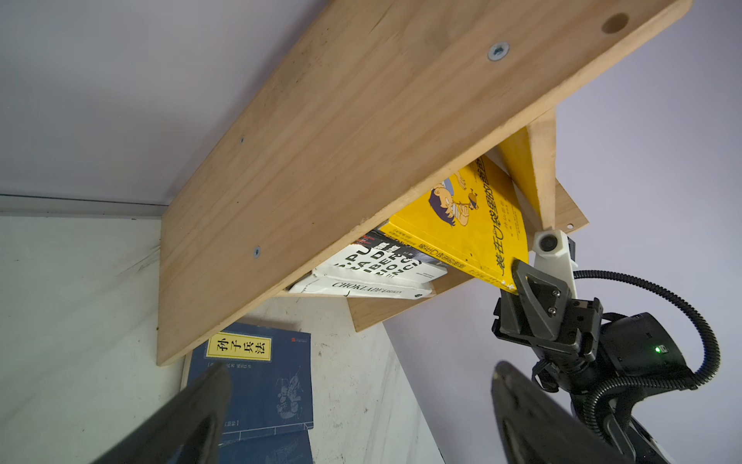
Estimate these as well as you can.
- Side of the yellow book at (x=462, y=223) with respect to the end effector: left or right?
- right
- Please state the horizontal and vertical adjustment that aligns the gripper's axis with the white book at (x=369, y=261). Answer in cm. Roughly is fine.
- 1 cm to the right and 4 cm down
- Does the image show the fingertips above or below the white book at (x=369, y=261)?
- below
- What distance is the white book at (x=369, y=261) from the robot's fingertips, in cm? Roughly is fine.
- 14 cm
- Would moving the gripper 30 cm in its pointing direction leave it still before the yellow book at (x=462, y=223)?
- no
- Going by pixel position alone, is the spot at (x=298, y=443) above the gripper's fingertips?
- no
